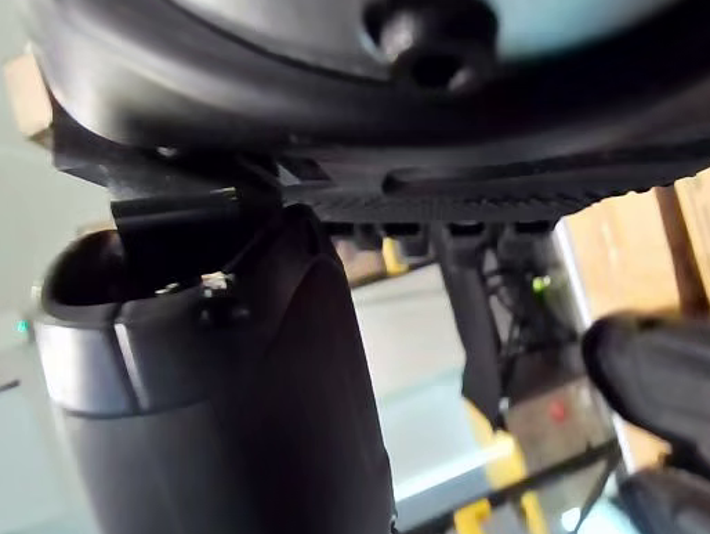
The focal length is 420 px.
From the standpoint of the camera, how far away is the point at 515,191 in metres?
0.077

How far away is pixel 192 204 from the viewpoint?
0.065m

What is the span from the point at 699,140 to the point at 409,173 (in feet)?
0.141

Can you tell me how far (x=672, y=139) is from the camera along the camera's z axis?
56mm

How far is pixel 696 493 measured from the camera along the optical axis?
0.359 m

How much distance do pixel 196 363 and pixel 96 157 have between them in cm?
3.8

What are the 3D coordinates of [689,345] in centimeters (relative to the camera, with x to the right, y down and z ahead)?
(28.6, 6.7, 32.7)

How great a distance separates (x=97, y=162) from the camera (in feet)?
0.223

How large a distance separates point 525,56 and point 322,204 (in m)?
0.048

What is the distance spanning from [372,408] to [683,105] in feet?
0.233

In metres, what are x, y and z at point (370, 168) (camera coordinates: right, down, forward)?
(0.003, -0.016, 0.067)

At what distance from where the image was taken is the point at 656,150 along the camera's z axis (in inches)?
2.34

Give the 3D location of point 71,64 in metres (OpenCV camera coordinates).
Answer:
(-0.036, -0.026, 0.057)

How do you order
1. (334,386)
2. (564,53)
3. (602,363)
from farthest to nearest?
(602,363)
(334,386)
(564,53)

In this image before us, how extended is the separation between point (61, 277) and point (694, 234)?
0.421 meters

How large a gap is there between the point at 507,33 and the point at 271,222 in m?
0.043

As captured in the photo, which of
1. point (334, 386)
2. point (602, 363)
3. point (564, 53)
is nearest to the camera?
point (564, 53)

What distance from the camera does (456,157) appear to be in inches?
2.42

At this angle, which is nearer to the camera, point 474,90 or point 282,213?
point 474,90

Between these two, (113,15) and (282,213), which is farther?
(282,213)

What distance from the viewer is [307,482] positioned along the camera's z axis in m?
0.065

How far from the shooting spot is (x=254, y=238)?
66mm
